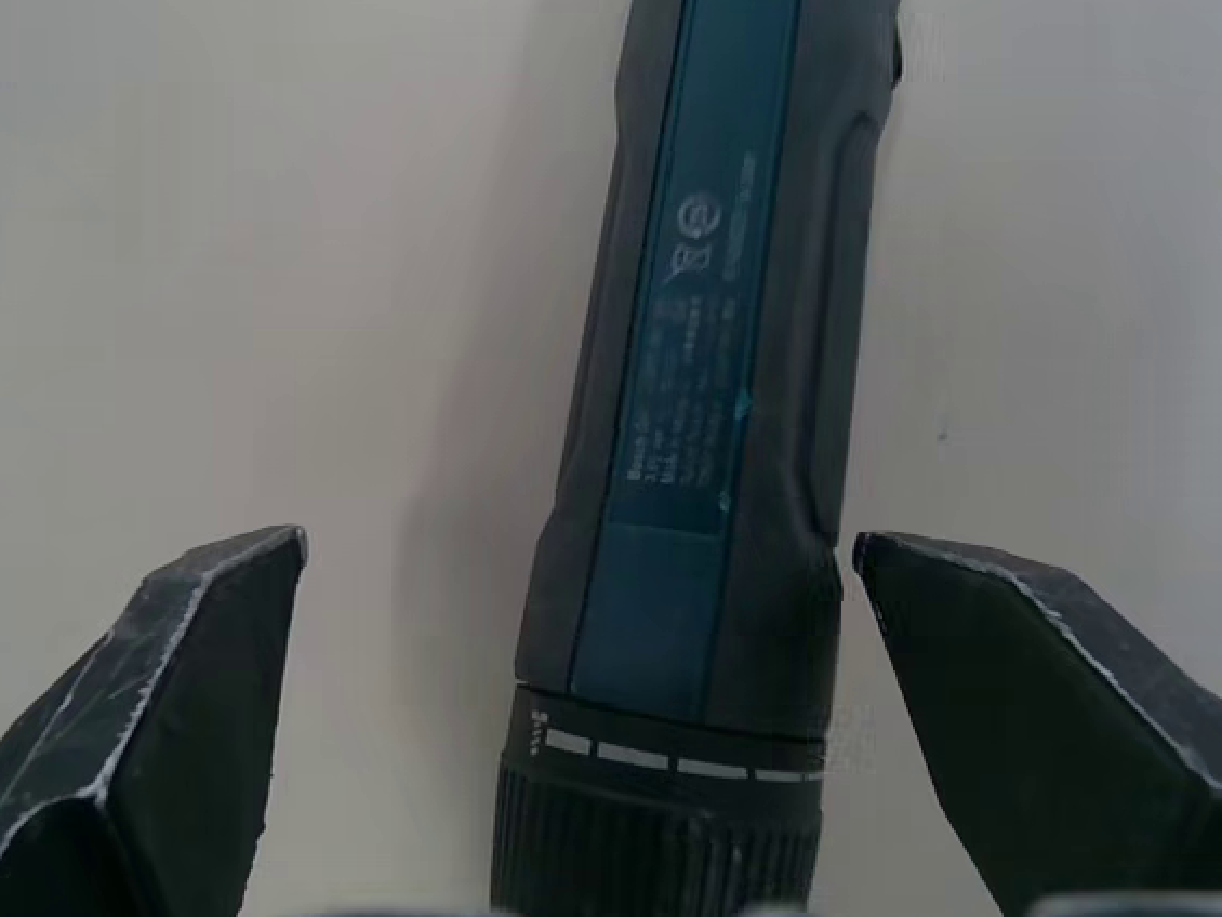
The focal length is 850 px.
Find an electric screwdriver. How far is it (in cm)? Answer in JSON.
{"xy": [675, 656], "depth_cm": 9.0}
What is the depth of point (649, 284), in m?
0.099
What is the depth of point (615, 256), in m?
0.102
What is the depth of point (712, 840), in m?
0.086
